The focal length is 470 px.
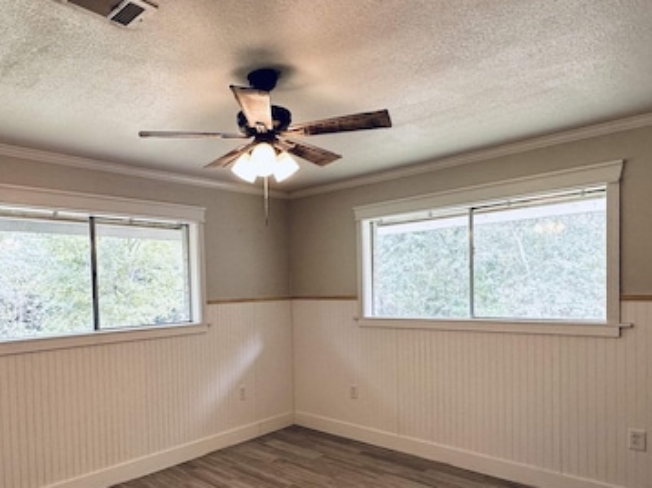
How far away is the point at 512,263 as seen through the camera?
3.76 metres

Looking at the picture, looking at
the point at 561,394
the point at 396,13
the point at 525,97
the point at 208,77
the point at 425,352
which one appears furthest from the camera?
the point at 425,352

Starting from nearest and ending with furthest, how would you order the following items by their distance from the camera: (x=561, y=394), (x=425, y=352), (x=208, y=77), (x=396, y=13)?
(x=396, y=13) < (x=208, y=77) < (x=561, y=394) < (x=425, y=352)

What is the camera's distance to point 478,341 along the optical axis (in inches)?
148

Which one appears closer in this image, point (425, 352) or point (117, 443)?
point (117, 443)

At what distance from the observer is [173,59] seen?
6.63ft

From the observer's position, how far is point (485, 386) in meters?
3.71

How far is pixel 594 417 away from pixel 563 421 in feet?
0.59

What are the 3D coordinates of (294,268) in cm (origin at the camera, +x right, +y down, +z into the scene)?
(-36, 28, 488)

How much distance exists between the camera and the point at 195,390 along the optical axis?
3.84 meters

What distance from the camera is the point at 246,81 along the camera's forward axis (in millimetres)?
2295

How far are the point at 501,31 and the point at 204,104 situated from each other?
1.38m

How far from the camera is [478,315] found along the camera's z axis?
388 centimetres

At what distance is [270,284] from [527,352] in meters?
2.29

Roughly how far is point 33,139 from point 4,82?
2.76 feet

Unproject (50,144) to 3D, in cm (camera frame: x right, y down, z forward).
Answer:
(-181, -64, 294)

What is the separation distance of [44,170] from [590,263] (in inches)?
146

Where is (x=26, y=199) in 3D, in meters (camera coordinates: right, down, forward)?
(-1.99, -0.29, 2.91)

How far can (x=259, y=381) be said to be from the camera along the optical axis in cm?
444

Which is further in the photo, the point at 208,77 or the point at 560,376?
the point at 560,376

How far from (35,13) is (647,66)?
2.60 metres

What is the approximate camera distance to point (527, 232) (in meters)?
3.73
